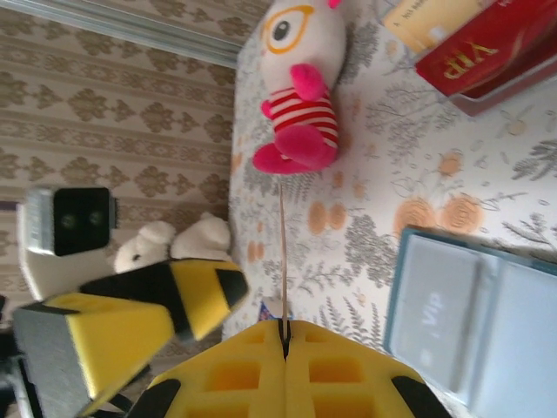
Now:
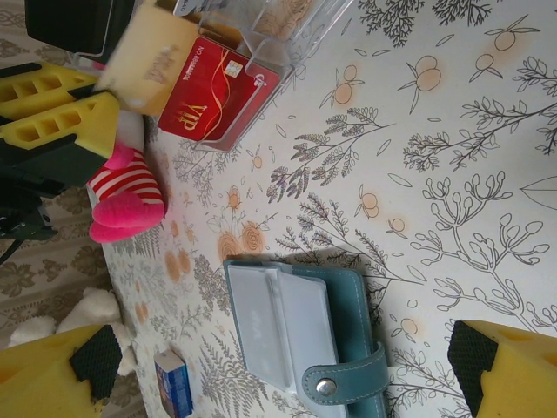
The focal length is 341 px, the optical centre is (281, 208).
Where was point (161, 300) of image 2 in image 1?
[286, 247]
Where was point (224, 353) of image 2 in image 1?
[353, 323]
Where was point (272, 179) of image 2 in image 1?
[534, 152]
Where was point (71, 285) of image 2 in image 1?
[193, 204]
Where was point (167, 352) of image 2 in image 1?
[275, 298]
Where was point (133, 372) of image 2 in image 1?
hidden
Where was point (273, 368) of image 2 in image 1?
[438, 364]
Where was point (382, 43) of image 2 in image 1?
out of view
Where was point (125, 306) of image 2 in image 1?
[237, 241]
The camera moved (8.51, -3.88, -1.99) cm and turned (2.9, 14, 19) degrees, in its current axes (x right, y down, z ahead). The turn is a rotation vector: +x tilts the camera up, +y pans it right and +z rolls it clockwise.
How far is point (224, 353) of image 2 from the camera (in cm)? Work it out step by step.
Same point in image 1: (353, 323)
Lens distortion: small
With the camera's turn undone = (353, 323) rotated by (-2.9, -14, -19) degrees = (306, 322)
Shift in x = 306 - 224 = 82 px
Pixels from centre = 306 - 281 = 25 px
Depth = (focal length × move right - pixels from centre × move ahead) / shift = (341 × 8.51 - 25 × (-1.99)) / 82 = (2901.91 - (-49.75)) / 82 = 2951.66 / 82 = 36.0 cm
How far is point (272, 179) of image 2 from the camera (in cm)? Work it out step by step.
Same point in image 1: (534, 152)
Lens distortion: small
With the camera's turn undone = (534, 152) rotated by (-2.9, -14, -19) degrees = (398, 119)
Shift in x = 398 - 272 = 126 px
Pixels from centre = 398 - 281 = 117 px
Depth = (focal length × move right - pixels from centre × move ahead) / shift = (341 × 8.51 - 117 × (-1.99)) / 126 = (2901.91 - (-232.83)) / 126 = 3134.74 / 126 = 24.9 cm
